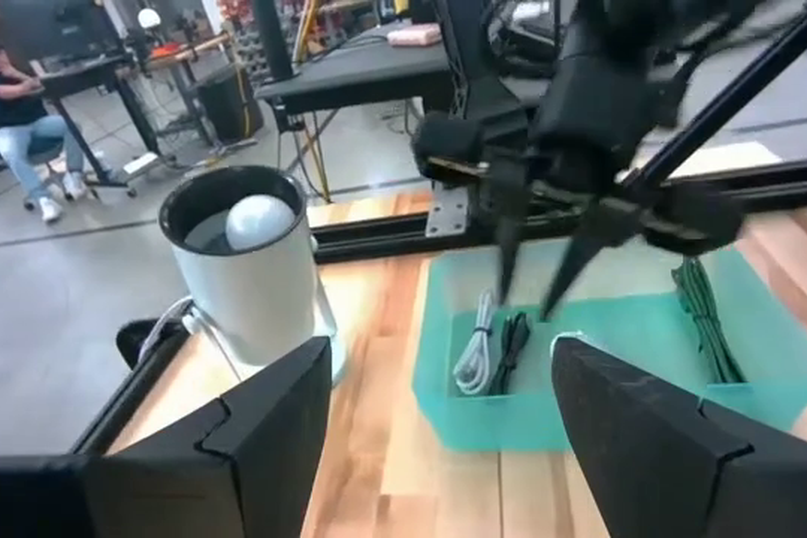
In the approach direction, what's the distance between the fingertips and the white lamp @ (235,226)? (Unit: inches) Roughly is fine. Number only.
13
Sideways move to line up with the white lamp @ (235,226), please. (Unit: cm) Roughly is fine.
left by 16
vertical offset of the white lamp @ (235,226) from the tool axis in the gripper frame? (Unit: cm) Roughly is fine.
down by 5
